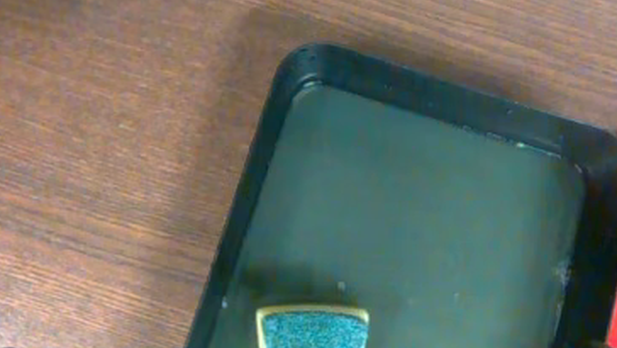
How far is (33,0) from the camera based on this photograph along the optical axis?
0.32 metres

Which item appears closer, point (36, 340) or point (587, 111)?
point (36, 340)

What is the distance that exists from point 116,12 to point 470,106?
21.1 cm

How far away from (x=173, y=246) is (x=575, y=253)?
0.715ft

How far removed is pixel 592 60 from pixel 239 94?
21.2cm

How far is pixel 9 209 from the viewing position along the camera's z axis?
0.30 m

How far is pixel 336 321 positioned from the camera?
26.3 cm

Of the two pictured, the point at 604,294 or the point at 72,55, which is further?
the point at 72,55

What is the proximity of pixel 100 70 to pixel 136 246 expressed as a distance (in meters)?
0.10

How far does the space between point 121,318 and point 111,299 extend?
0.01 m

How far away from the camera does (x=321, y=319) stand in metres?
0.26

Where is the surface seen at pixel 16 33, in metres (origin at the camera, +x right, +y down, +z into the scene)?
(-0.171, -0.082, 0.319)

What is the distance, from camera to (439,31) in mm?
331

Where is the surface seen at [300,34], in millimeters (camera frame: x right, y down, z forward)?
(-5, -82, 326)

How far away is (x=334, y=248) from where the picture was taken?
29.7 cm

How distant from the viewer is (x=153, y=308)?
0.954 ft

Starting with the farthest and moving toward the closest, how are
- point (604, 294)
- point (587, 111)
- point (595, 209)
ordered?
1. point (587, 111)
2. point (595, 209)
3. point (604, 294)

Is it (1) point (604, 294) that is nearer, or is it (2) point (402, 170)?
(1) point (604, 294)

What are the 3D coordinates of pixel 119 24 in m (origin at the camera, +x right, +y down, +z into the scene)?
(-0.111, -0.088, 0.323)

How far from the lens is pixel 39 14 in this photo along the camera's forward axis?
0.32m

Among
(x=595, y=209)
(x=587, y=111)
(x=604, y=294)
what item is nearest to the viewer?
(x=604, y=294)

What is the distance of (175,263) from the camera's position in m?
0.30

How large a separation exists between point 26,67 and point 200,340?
186mm
